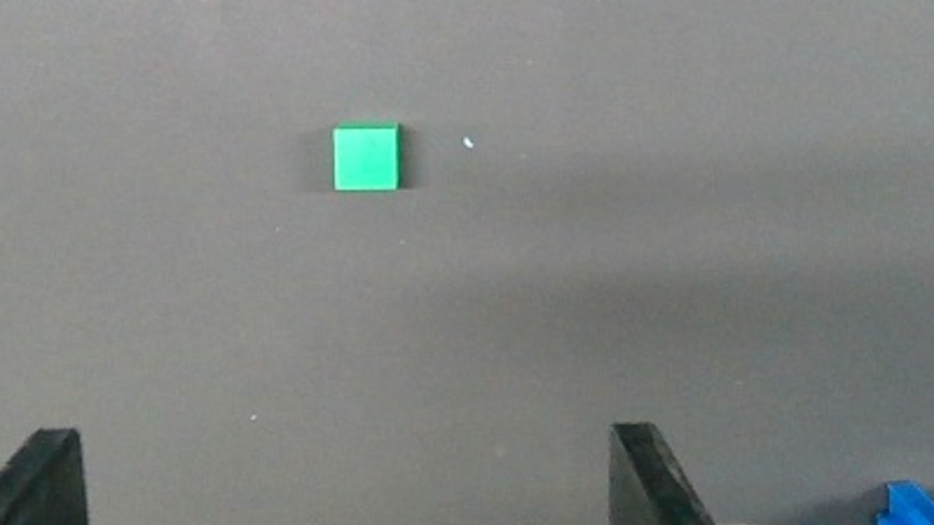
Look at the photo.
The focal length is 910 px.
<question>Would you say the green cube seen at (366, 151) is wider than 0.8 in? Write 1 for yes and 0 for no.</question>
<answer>1</answer>
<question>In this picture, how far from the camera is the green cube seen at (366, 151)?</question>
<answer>roughly 20.4 in</answer>
